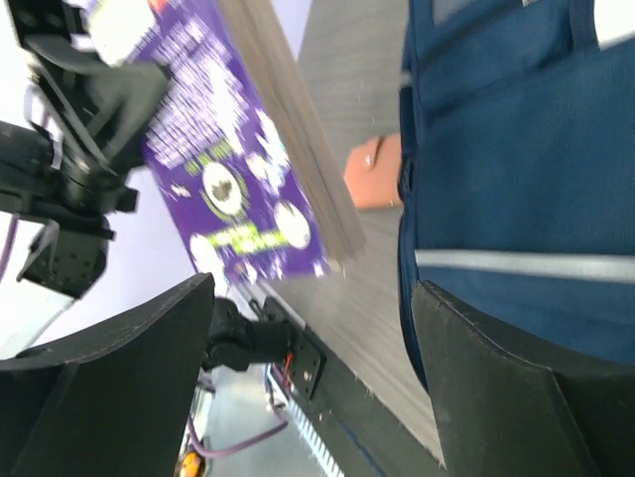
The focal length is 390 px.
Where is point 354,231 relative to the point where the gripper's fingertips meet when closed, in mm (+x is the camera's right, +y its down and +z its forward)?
(22, -22, 57)

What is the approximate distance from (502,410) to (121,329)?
0.277 feet

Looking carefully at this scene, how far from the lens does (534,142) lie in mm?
209

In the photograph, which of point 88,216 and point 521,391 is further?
point 88,216

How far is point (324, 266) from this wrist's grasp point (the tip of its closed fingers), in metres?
0.054

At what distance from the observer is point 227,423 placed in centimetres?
72.9

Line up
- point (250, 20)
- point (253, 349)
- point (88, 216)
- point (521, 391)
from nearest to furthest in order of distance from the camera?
point (521, 391)
point (250, 20)
point (88, 216)
point (253, 349)

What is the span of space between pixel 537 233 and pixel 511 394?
154 millimetres

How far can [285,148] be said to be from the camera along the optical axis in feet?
0.617

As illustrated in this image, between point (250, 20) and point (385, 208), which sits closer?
point (250, 20)

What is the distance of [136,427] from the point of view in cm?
8.7

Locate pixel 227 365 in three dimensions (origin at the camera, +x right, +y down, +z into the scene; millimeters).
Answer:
(-118, 164, 499)

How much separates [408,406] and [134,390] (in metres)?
0.331

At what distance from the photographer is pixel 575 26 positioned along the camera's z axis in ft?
0.636

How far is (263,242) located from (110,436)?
15.5cm

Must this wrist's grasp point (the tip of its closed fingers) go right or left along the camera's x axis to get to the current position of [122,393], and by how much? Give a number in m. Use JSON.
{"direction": "left", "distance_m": 0.038}

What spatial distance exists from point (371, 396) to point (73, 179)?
1.149 ft

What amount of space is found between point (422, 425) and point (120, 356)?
0.334 meters

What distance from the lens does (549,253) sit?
19.6 centimetres

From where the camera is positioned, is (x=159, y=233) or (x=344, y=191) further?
(x=159, y=233)

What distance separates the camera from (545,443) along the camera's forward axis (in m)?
0.065

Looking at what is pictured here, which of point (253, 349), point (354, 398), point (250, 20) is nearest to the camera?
point (250, 20)

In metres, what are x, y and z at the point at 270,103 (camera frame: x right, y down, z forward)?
(-0.023, -0.064, 0.186)

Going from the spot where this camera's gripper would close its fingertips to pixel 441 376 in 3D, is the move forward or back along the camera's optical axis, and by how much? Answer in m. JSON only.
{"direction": "back", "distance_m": 0.035}

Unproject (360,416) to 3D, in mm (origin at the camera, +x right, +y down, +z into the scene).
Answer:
(45, 193, 418)

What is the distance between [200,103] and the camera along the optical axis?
0.211m

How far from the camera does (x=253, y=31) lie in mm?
184
